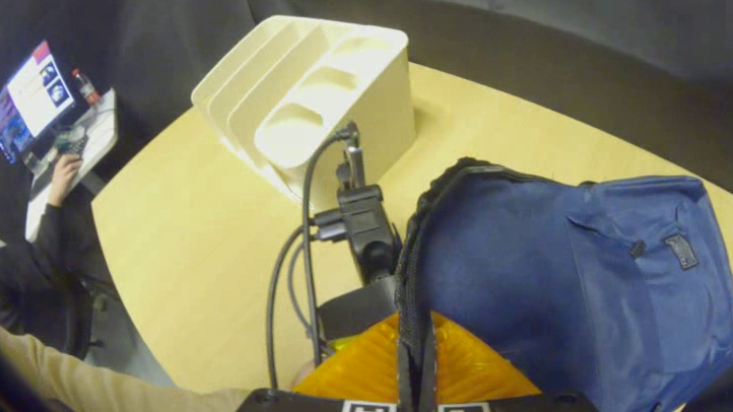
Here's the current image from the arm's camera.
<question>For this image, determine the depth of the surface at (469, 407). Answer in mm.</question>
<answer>68 mm.</answer>
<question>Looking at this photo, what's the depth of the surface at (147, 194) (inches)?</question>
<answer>23.8 in.</answer>
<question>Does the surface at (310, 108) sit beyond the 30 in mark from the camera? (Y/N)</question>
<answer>N.</answer>
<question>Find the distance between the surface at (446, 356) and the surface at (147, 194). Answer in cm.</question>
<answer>73.0 cm.</answer>
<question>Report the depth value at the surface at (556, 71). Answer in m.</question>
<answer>0.376 m.</answer>
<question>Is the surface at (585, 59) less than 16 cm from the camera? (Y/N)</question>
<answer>N.</answer>
